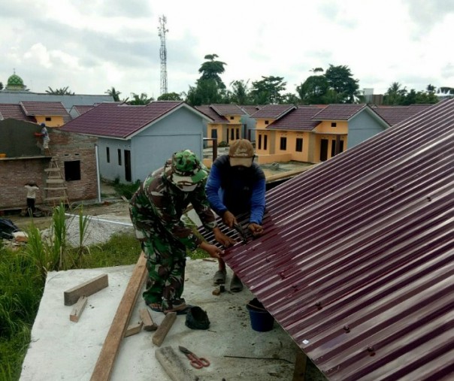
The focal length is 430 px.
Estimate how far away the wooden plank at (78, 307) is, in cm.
478.1
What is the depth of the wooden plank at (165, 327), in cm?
428.5
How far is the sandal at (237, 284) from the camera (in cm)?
543.8
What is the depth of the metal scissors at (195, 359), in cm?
384.0
